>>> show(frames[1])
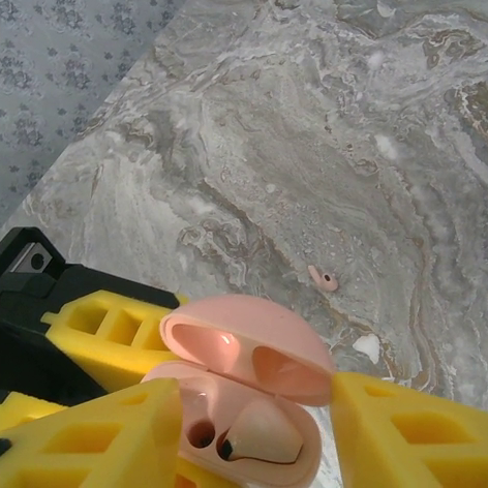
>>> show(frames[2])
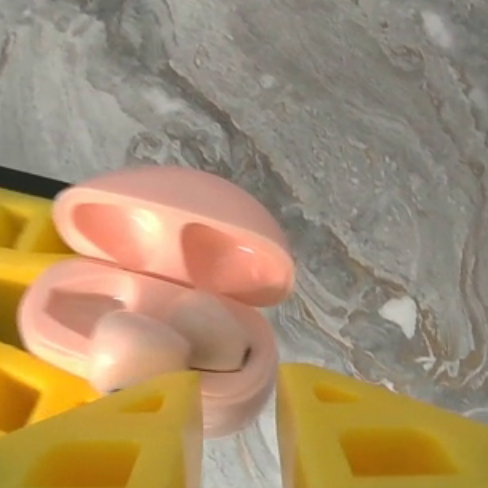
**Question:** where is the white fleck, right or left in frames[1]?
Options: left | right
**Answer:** right

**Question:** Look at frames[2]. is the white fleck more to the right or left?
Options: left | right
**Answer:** right

